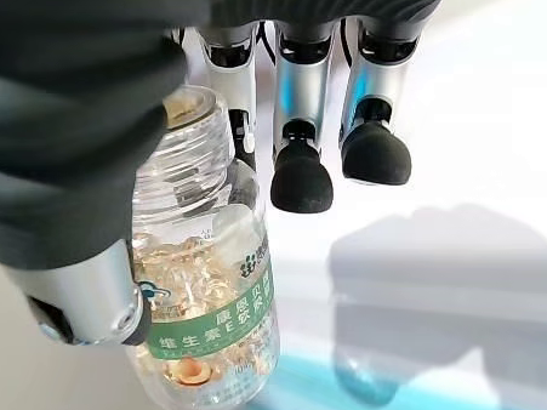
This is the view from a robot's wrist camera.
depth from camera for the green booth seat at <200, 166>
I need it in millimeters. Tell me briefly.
I can't spot any green booth seat.
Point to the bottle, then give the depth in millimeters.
<208, 303>, 106 mm
